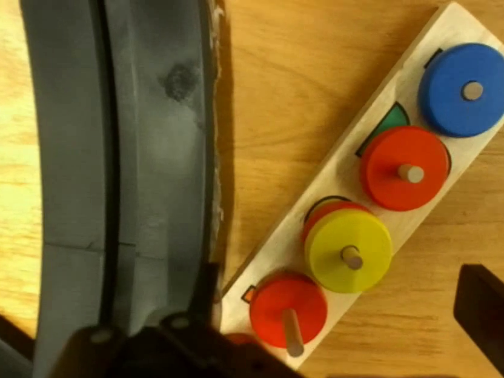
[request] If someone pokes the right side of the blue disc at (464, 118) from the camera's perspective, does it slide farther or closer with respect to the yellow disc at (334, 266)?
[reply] closer
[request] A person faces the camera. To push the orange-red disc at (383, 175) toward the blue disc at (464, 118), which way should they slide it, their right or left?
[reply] left
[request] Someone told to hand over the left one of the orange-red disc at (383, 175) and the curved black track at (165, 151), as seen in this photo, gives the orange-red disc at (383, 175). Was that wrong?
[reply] yes
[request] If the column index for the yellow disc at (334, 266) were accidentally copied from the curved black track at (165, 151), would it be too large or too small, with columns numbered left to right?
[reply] too small
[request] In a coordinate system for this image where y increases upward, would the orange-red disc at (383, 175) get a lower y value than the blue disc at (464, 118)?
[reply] yes
